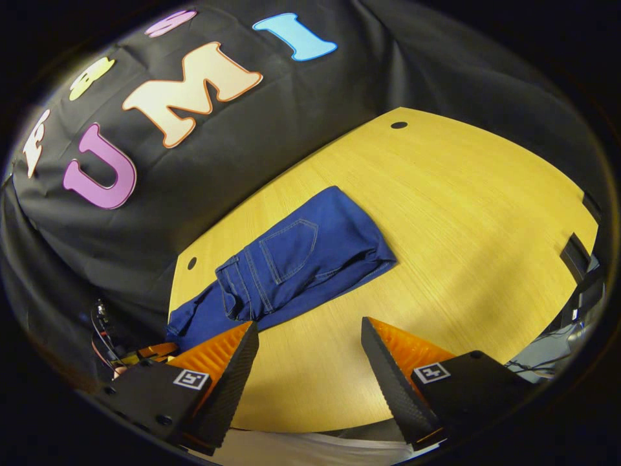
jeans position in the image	[294, 262]
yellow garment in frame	False
